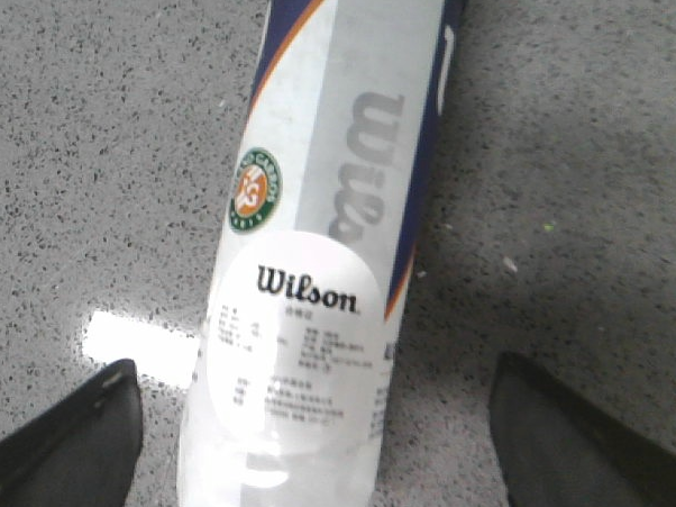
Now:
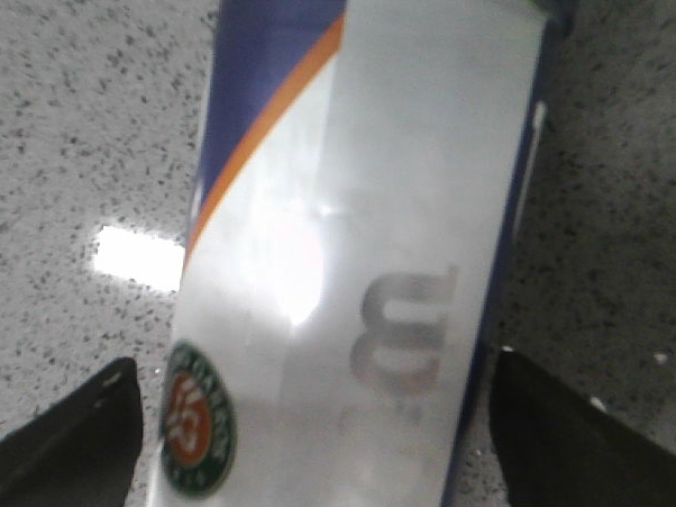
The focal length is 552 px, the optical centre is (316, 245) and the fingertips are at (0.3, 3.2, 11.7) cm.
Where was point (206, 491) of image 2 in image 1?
[262, 223]
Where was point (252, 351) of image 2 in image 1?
[292, 139]
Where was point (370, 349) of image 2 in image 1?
[356, 133]
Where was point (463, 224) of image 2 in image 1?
[407, 74]
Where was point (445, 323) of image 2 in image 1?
[397, 127]
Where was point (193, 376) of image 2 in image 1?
[256, 164]
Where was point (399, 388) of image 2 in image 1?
[375, 157]
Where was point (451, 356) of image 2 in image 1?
[402, 146]
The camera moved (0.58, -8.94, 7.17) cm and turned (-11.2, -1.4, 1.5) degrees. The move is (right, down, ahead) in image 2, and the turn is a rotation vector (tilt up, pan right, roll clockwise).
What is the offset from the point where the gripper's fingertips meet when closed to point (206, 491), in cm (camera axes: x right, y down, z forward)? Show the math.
Same point in image 1: (262, 223)
Lens distortion: small
Without the rotation = (262, 223) rotated by (11.2, 1.4, -1.5) degrees = (272, 114)
Shift in y = 114 - 491 = -377 px
Pixels from centre = 114 - 245 = -131 px
Depth = (focal length × move down - pixels from centre × move ahead) / shift = (552 × (-8.94) - (-131) × 7.17) / (-377) = (-4934.88 - (-939.27)) / (-377) = -3995.61 / (-377) = 10.6 cm
Right of the camera = (x - centre x) × depth / focal length = (206 - 316) × 10.6 / 552 = -2.1 cm
Down from the camera = (y - centre y) × depth / focal length = (491 - 245) × 10.6 / 552 = 4.7 cm
Offset = (right, down, depth) - fingertips = (-2.1, 4.7, 10.6) - (0.3, 3.2, 11.7) = (-2.4, 1.5, -1.1) cm
Between the fingers? maybe
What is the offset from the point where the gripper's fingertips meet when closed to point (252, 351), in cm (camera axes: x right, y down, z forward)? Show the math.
Same point in image 1: (292, 139)
Lens distortion: small
Without the rotation = (292, 139) rotated by (11.2, 1.4, -1.5) degrees = (300, 22)
Shift in y = 22 - 351 = -329 px
Pixels from centre = 22 - 245 = -223 px
Depth = (focal length × move down - pixels from centre × move ahead) / shift = (552 × (-8.94) - (-223) × 7.17) / (-329) = (-4934.88 - (-1598.91)) / (-329) = -3335.97 / (-329) = 10.1 cm
Right of the camera = (x - centre x) × depth / focal length = (252 - 316) × 10.1 / 552 = -1.2 cm
Down from the camera = (y - centre y) × depth / focal length = (351 - 245) × 10.1 / 552 = 1.9 cm
Offset = (right, down, depth) - fingertips = (-1.2, 1.9, 10.1) - (0.3, 3.2, 11.7) = (-1.5, -1.3, -1.6) cm
Between the fingers? maybe
